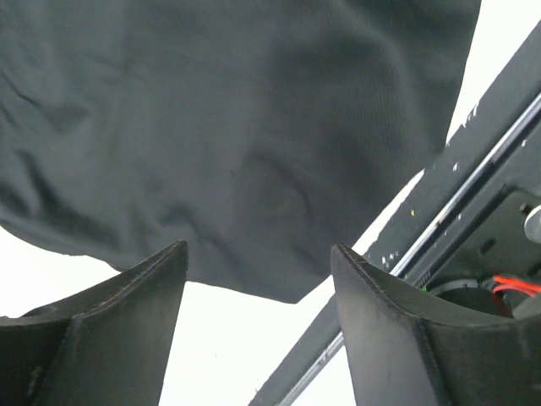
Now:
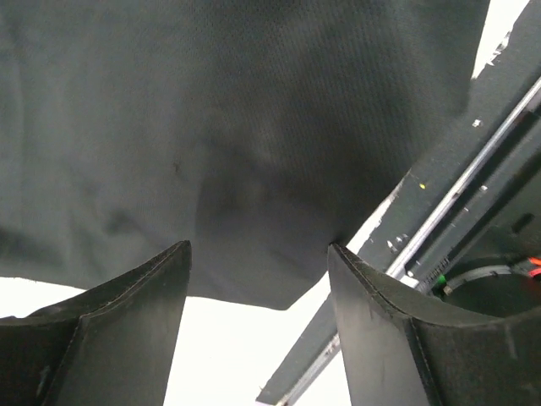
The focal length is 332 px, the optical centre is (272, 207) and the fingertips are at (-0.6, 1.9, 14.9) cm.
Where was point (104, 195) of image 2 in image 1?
[168, 192]
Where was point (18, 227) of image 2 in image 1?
[88, 211]
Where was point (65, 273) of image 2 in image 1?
[120, 254]
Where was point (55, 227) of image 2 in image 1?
[119, 215]
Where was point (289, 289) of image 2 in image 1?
[302, 284]
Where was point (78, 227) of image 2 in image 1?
[137, 217]
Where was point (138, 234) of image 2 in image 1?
[188, 226]
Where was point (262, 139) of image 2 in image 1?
[302, 160]
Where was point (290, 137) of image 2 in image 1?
[322, 160]
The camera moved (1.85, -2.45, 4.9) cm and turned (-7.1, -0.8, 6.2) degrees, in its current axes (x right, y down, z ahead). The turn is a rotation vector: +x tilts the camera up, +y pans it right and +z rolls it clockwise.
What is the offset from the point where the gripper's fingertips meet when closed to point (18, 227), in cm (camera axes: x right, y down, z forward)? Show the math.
In image 1: (88, 211)
Lens distortion: small
Without the rotation = (88, 211) rotated by (7.1, 0.8, -6.2) degrees = (93, 189)
Shift in x = 93 - 18 = 75 px
Pixels from centre = 93 - 272 = -179 px
Depth = (focal length * move right - pixels from centre * move ahead) / shift = (332 * 1.85 - (-179) * 4.9) / 75 = (614.2 - (-877.1)) / 75 = 1491.3 / 75 = 19.9 cm
Right of the camera ≈ -15.5 cm
Down from the camera ≈ 1.2 cm
From the fingertips = (right, down, depth) - fingertips = (-15.5, 1.2, 19.9) - (-0.6, 1.9, 14.9) = (-14.9, -0.7, 5.0) cm
If I closed now, would that point be between the fingertips? no
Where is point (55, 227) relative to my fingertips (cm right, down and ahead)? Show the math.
In image 1: (119, 215)
Lens distortion: small
Without the rotation = (119, 215) rotated by (7.1, 0.8, -6.2) degrees = (124, 190)
Shift in x = 124 - 55 = 69 px
Pixels from centre = 124 - 272 = -148 px
Depth = (focal length * move right - pixels from centre * move ahead) / shift = (332 * 1.85 - (-148) * 4.9) / 69 = (614.2 - (-725.2)) / 69 = 1339.4 / 69 = 19.4 cm
Right of the camera ≈ -12.9 cm
Down from the camera ≈ 1.2 cm
From the fingertips = (right, down, depth) - fingertips = (-12.9, 1.2, 19.4) - (-0.6, 1.9, 14.9) = (-12.3, -0.7, 4.5) cm
If I closed now, would that point be between the fingertips? no
